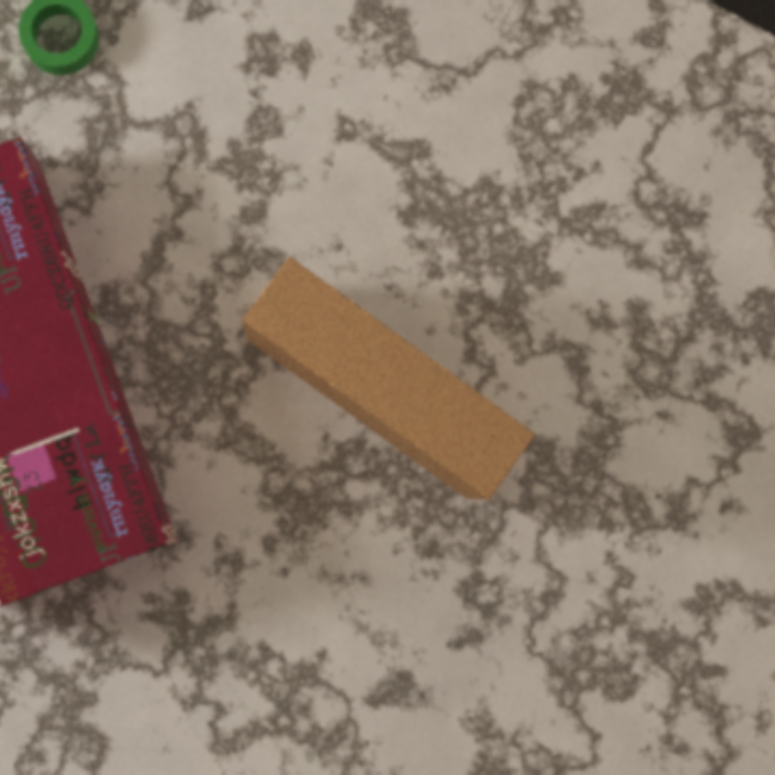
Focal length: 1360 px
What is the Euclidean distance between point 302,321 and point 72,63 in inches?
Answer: 9.5in
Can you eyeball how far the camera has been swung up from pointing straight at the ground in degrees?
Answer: 6 deg
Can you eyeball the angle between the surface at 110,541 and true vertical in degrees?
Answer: 90 deg
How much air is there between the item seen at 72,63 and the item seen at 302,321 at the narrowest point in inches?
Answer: 7.6in
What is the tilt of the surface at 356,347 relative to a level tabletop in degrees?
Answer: 0 deg
